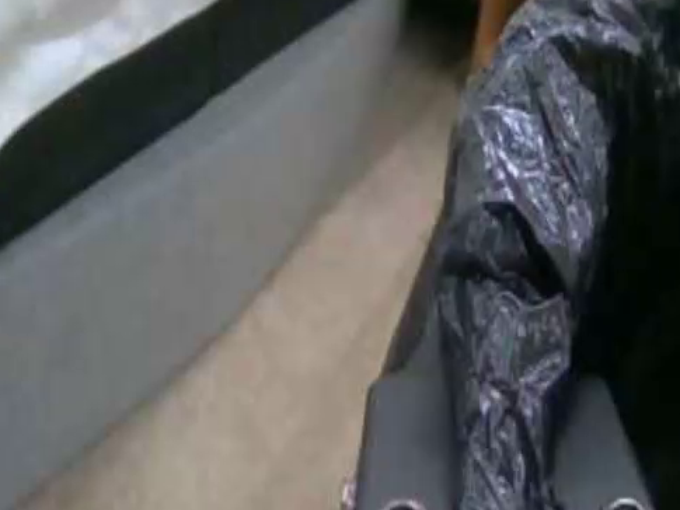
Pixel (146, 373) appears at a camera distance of 26.9 inches.
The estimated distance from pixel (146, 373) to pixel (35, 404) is 4.9 inches.
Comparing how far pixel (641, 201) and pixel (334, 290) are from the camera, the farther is pixel (334, 290).
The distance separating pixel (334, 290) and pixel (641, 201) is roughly 28.2 inches.
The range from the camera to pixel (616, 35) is 5.2 inches.
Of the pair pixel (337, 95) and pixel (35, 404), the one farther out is pixel (337, 95).
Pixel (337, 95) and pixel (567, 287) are 33.7 inches apart.
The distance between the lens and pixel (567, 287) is 4.3 inches.
